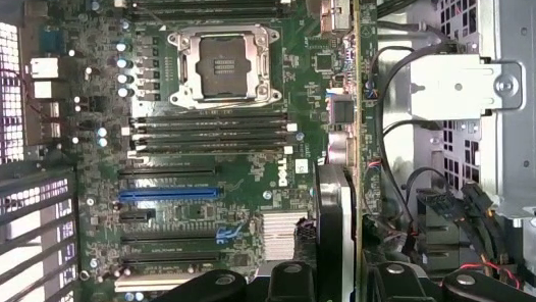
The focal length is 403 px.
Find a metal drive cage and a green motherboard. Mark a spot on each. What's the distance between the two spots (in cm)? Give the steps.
Metal drive cage: at (529, 94), depth ≈ 30.1 cm
Green motherboard: at (230, 133), depth ≈ 37.2 cm
Offset in the image plane ≈ 24.3 cm
Depth offset = 37.2 − 30.1 = 7.1 cm
Distance = √(offset in the image plane² + depth offset²) = √(24.3² + 7.1²) = 25.3 cm
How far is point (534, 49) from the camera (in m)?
0.300
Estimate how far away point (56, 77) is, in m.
0.341
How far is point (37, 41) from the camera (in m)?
0.352
